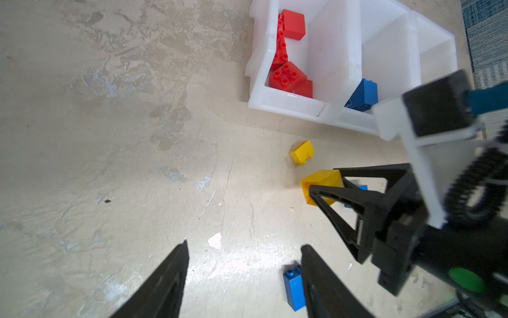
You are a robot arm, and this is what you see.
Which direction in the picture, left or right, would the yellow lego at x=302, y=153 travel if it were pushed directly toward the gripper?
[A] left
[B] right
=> [A] left
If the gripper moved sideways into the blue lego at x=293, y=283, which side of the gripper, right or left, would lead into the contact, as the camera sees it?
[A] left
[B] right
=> [B] right
